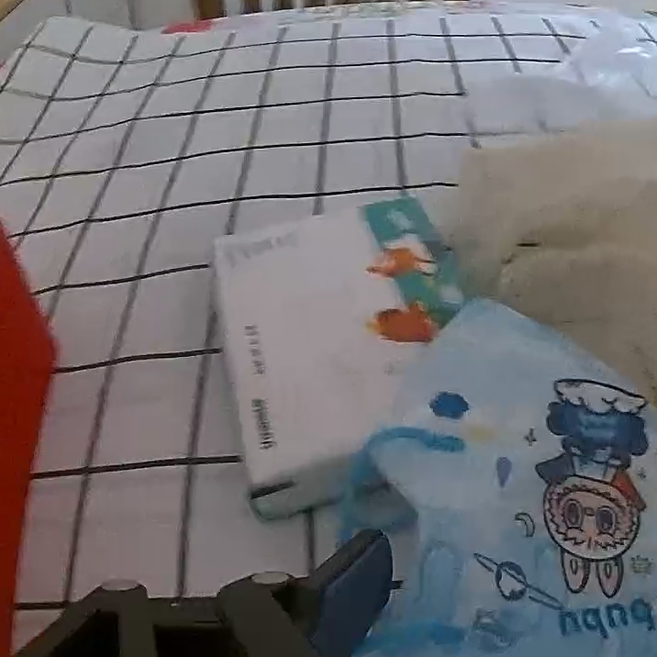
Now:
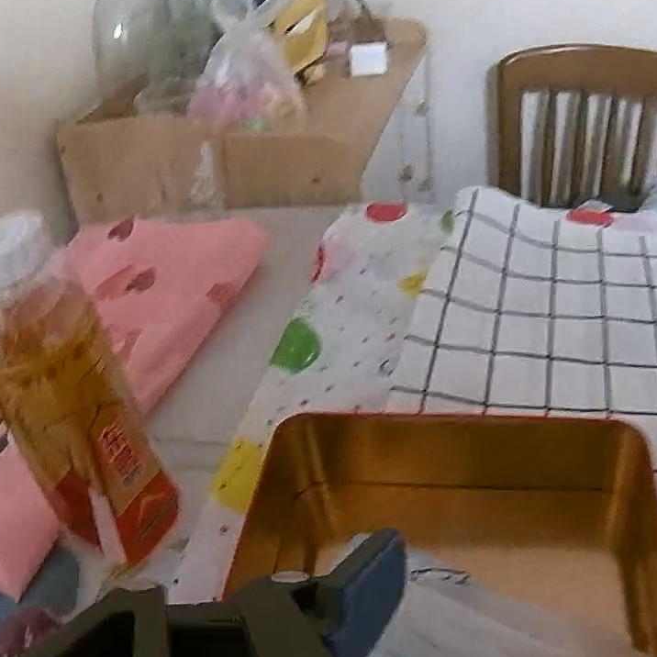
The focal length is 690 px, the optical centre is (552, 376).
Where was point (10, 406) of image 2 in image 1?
out of view
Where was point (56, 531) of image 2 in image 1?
out of view
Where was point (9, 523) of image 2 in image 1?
out of view
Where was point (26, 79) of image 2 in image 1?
out of view
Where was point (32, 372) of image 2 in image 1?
out of view
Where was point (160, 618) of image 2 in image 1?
on the gripper
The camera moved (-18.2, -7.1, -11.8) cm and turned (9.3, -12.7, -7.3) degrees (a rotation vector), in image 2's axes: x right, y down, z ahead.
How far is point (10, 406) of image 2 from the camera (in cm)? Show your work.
Same point in image 1: out of view, so can't triangulate
Depth ≈ 23.7 cm
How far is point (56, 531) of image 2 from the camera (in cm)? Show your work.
Same point in image 1: out of view, so can't triangulate
Depth ≈ 31.7 cm
